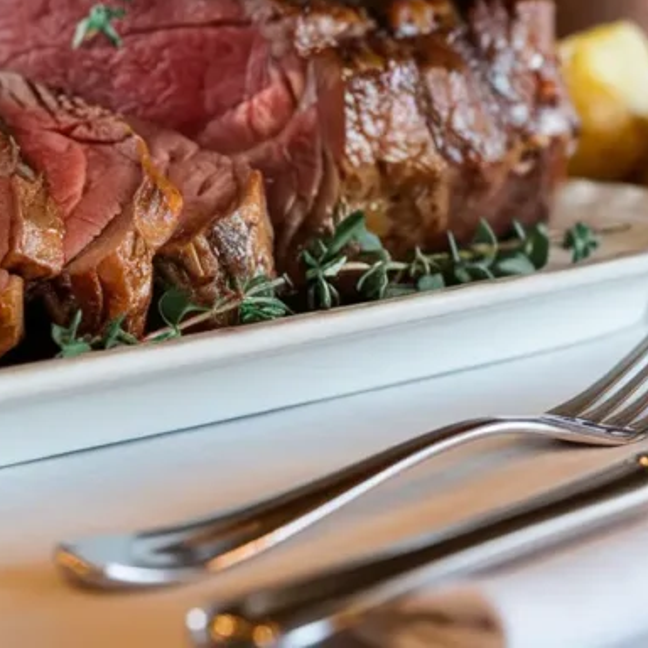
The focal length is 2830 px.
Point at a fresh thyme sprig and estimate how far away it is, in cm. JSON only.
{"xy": [334, 269], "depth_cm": 77.7}
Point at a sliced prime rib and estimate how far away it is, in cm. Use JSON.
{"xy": [301, 70], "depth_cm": 81.3}
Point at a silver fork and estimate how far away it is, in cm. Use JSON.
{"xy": [314, 502], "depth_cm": 63.5}
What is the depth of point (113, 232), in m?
0.73
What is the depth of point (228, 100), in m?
0.82
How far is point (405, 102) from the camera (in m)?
0.83
